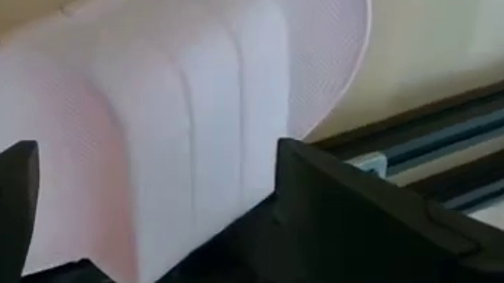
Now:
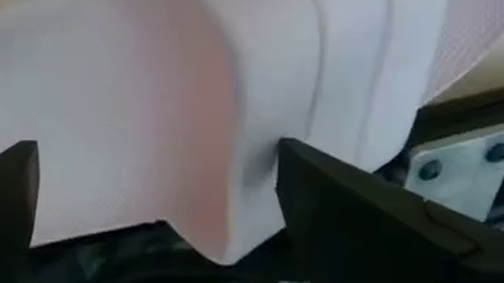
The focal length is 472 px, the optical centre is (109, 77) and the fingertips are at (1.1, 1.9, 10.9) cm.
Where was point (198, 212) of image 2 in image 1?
[112, 248]
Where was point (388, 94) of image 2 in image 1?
[254, 142]
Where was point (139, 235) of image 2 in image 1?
[67, 274]
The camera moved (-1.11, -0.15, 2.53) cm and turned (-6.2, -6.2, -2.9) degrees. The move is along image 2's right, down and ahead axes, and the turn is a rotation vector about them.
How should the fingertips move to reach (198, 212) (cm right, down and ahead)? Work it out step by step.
In image 1: (112, 248)
Lens distortion: small
Corrected for the turn = (112, 248) rotated by (6.2, 6.2, 2.9) degrees = (155, 194)
Disparity in x = 155 - 198 = -43 px
Pixels from centre = 155 - 109 = 46 px
Depth = (focal length · move right - pixels from centre · move ahead) / disparity = (472 · (-1.11) - 46 · 2.53) / (-43) = (-523.92 - 116.38) / (-43) = -640.3 / (-43) = 14.9 cm
Right of the camera = (x - centre x) · depth / focal length = (198 - 109) · 14.9 / 472 = 2.8 cm
Down from the camera = (y - centre y) · depth / focal length = (212 - 77) · 14.9 / 472 = 4.3 cm
From the fingertips = (right, down, depth) - fingertips = (2.8, 4.3, 14.9) - (1.1, 1.9, 10.9) = (1.7, 2.4, 4.0) cm
Would closing now pinch that exact spot? no
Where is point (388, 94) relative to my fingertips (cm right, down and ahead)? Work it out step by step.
In image 1: (254, 142)
Lens distortion: small
Corrected for the turn = (254, 142) rotated by (6.2, 6.2, 2.9) degrees = (308, 101)
Disparity in x = 308 - 388 = -80 px
Pixels from centre = 308 - 109 = 199 px
Depth = (focal length · move right - pixels from centre · move ahead) / disparity = (472 · (-1.11) - 199 · 2.53) / (-80) = (-523.92 - 503.47) / (-80) = -1027.39 / (-80) = 12.8 cm
Right of the camera = (x - centre x) · depth / focal length = (388 - 109) · 12.8 / 472 = 7.6 cm
Down from the camera = (y - centre y) · depth / focal length = (94 - 77) · 12.8 / 472 = 0.5 cm
From the fingertips = (right, down, depth) - fingertips = (7.6, 0.5, 12.8) - (1.1, 1.9, 10.9) = (6.5, -1.4, 1.9) cm
Would closing now pinch that exact spot? no
